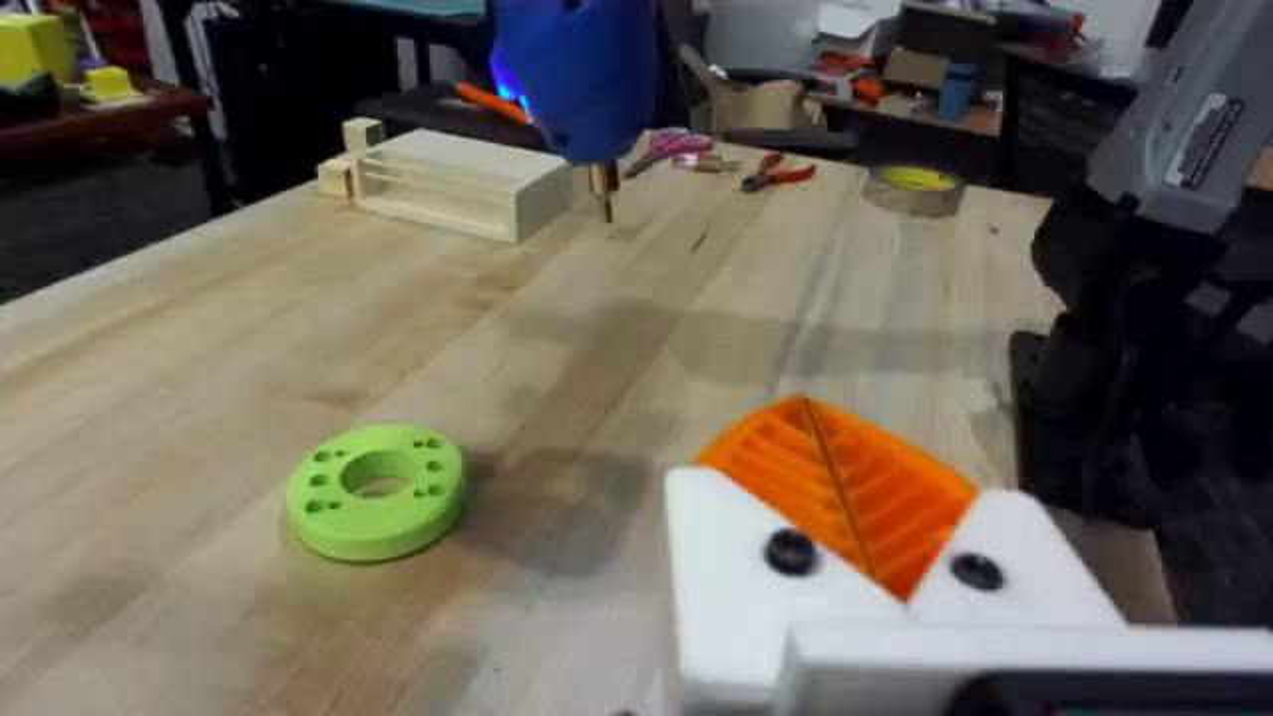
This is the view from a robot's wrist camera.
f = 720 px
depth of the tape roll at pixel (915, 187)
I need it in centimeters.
It's 79.3 cm away.

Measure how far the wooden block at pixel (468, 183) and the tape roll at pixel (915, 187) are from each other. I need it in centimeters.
Somewhere around 47.9 cm.

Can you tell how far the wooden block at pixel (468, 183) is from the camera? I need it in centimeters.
The camera is 67.3 cm from the wooden block at pixel (468, 183).

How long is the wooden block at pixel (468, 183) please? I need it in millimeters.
214 mm, roughly.

